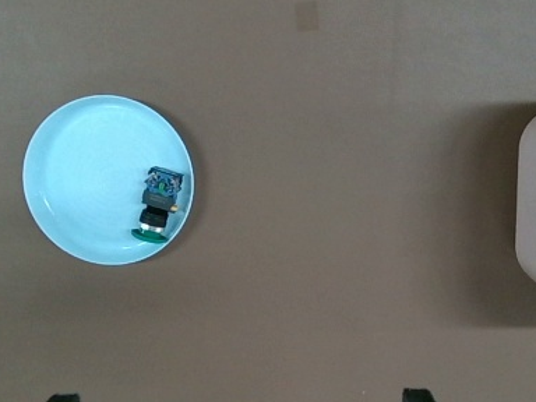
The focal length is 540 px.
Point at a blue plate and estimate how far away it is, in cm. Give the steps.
Position in the image: (94, 151)
Opposite edges: (50, 238), (166, 122)
Size in pixels = sqrt((166 - 50)**2 + (238 - 122)**2) = 164 px
Actual size ~ 18.2 cm
Depth = focal length * actual size / size in pixels = 540 * 18.2 / 164 = 59.9 cm
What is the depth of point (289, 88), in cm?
58.3
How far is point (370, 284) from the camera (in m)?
0.61
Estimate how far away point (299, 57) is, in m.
0.58
